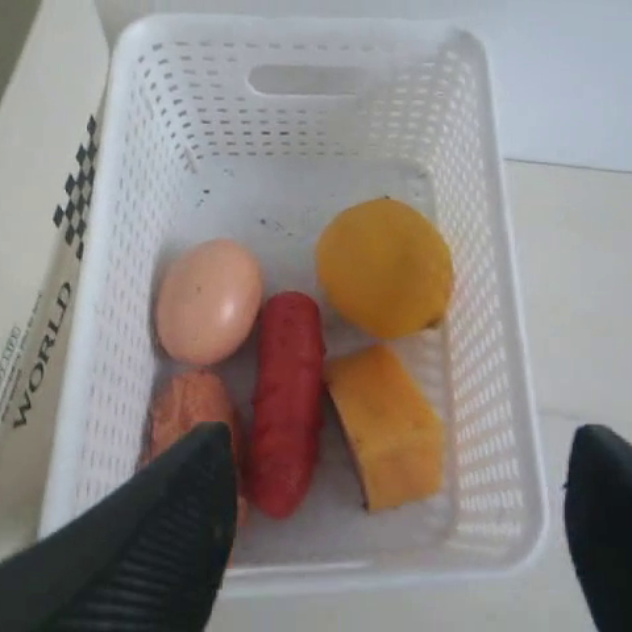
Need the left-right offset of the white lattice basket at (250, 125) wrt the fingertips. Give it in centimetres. Left 7.0 cm
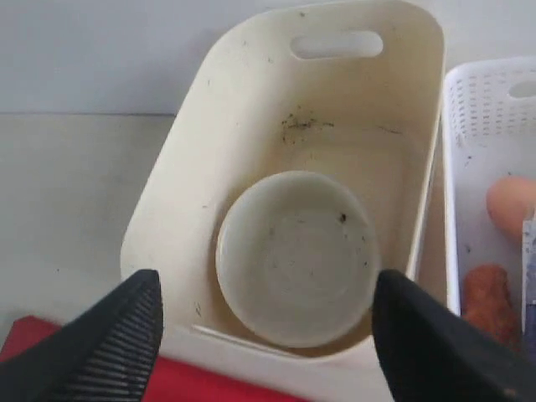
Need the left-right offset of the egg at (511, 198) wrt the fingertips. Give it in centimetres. Right 17.4 cm
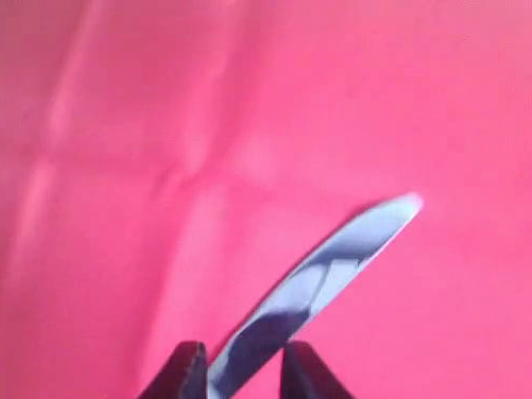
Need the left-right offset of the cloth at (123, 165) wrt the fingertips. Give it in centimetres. Left 4.4 cm
